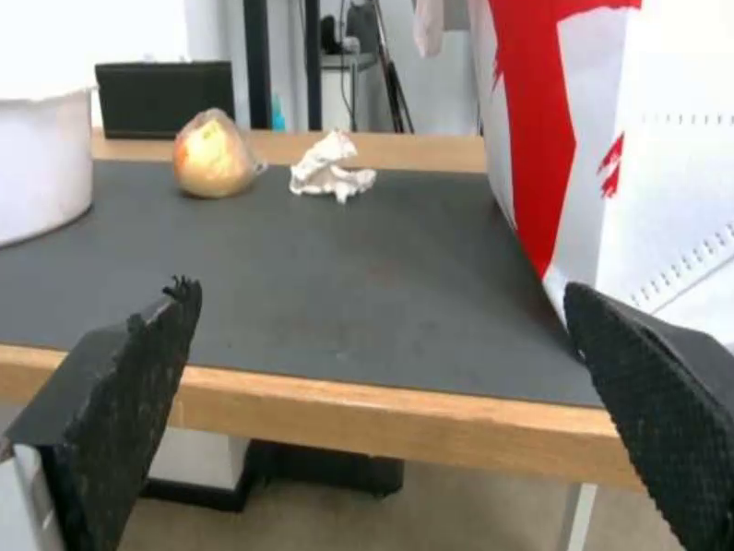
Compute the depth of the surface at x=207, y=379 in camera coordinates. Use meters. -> 0.241 m
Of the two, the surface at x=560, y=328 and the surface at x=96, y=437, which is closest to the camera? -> the surface at x=96, y=437
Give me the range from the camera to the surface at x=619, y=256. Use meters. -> 0.226 m
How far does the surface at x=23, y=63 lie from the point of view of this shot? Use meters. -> 0.905 m
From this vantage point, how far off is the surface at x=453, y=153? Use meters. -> 0.685 m
